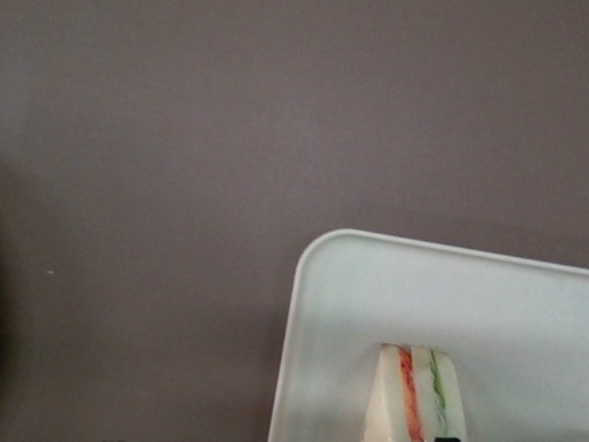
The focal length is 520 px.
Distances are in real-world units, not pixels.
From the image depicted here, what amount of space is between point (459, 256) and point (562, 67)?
13.7cm

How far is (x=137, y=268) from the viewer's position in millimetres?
358

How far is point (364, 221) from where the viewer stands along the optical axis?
13.44 inches

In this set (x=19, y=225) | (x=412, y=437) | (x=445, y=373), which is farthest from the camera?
(x=19, y=225)

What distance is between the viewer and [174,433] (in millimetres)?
352

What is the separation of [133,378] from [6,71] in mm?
229

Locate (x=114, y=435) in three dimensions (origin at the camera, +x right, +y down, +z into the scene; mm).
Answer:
(-125, 150, 356)

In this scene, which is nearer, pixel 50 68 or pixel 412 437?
pixel 412 437

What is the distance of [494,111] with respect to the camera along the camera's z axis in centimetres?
33.4

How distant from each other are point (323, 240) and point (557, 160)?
159mm

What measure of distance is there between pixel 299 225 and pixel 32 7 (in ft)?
0.78

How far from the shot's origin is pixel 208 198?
1.161 feet

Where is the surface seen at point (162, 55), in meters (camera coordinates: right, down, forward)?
(-0.088, -0.110, 0.360)

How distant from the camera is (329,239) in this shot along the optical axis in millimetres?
340

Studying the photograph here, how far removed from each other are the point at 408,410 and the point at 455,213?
0.13 metres

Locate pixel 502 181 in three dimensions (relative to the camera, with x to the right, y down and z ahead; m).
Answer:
(0.135, -0.025, 0.332)

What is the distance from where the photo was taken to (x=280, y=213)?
34.8cm

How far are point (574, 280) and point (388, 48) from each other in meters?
0.19

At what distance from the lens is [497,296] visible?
328mm

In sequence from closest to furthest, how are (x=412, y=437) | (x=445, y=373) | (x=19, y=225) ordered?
(x=412, y=437)
(x=445, y=373)
(x=19, y=225)

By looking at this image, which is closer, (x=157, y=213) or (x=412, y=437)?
(x=412, y=437)

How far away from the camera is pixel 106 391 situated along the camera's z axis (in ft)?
1.17
